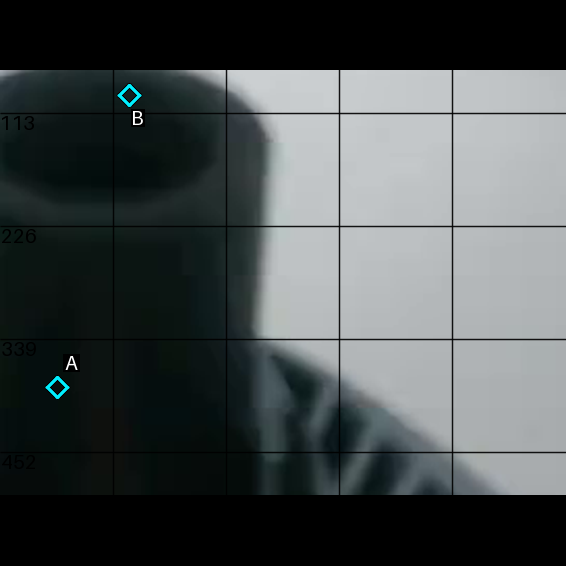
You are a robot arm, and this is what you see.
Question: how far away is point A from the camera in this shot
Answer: 80 mm.

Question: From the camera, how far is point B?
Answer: Depth: 90 mm.

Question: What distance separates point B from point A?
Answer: Estimated: 30 mm.

